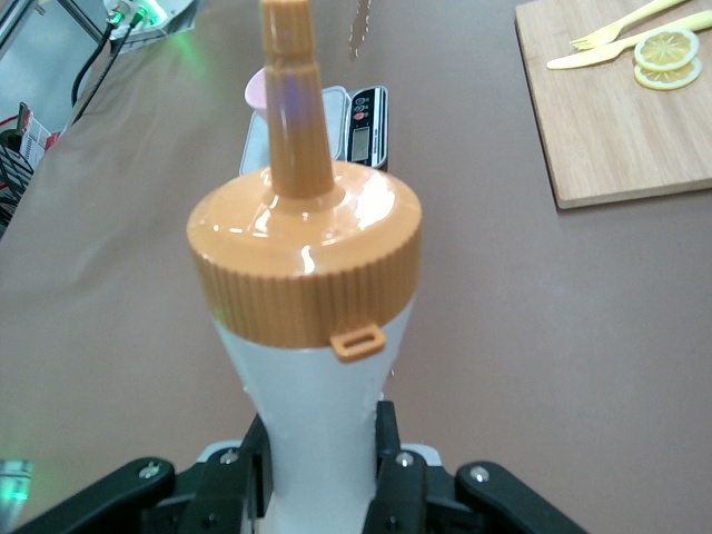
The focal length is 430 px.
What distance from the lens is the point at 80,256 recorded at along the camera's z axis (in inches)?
26.05

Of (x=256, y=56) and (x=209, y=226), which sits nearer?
(x=209, y=226)

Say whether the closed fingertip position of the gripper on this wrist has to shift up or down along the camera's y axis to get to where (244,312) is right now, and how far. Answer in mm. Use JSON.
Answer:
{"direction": "up", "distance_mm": 52}

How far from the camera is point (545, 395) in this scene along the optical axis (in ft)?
1.205

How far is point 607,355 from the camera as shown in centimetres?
36.6

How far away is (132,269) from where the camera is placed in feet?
1.998

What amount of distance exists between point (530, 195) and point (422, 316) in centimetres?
17.7

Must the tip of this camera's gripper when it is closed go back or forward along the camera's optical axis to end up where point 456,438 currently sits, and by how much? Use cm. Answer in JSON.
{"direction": "forward", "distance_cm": 21.0}

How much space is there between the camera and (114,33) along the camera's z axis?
927 millimetres

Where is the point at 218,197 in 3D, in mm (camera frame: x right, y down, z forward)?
(-31, -16, 96)

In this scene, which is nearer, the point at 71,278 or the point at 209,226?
the point at 209,226

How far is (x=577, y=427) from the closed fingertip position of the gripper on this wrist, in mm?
274

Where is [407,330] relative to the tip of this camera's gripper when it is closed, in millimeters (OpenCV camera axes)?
(60, 3, 271)

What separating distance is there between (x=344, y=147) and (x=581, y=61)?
29.7 centimetres

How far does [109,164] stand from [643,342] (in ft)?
2.707

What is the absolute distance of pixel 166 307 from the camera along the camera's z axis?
0.555 meters

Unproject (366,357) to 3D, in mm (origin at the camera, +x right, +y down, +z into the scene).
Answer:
(2, 17, 83)

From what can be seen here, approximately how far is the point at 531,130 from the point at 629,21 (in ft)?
0.552

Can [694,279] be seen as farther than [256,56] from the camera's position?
No

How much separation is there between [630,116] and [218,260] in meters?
0.509

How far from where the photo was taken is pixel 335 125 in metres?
0.566

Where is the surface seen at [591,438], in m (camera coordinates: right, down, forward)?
(0.186, 0.137, 0.342)

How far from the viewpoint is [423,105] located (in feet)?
1.887

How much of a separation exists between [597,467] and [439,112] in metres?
0.431

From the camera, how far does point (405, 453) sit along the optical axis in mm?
118

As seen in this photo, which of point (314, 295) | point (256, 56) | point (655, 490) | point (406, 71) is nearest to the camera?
point (314, 295)

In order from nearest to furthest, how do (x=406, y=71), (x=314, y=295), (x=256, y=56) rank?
1. (x=314, y=295)
2. (x=406, y=71)
3. (x=256, y=56)
